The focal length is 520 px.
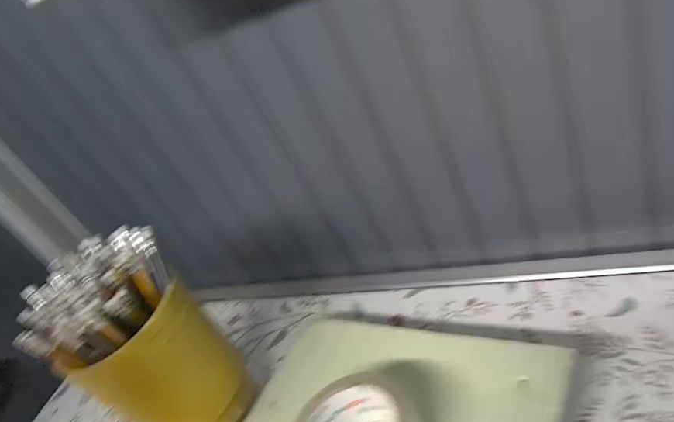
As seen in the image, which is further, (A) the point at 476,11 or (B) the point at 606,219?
(B) the point at 606,219

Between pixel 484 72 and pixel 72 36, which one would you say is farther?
pixel 72 36

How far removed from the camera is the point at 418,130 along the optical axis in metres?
0.503

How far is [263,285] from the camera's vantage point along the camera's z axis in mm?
747

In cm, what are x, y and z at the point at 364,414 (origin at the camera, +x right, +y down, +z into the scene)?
(2.2, 14.8, 39.1)

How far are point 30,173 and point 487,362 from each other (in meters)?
0.689

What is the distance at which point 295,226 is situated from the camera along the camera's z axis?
25.85 inches

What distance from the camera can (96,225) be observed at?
830 millimetres

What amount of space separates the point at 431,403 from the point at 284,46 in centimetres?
32.4

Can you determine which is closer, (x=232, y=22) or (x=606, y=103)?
(x=606, y=103)

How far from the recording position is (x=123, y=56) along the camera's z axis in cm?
60.2

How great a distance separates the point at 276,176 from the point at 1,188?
0.404 metres

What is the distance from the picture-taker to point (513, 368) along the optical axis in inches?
14.35

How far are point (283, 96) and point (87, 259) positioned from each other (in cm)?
22.3

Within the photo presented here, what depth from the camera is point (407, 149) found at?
0.521 metres

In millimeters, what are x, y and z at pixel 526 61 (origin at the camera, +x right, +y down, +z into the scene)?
(154, -110, 421)

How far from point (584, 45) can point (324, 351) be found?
0.324 meters

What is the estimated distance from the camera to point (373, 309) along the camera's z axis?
0.564 metres

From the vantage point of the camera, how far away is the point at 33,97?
70.1 centimetres

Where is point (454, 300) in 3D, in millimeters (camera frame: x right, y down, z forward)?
(121, 85, 513)

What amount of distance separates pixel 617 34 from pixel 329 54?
241 millimetres

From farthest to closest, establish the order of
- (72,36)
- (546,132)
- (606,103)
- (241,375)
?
(72,36), (241,375), (546,132), (606,103)

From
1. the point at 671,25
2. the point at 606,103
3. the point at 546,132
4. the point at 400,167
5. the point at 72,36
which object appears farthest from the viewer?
the point at 72,36
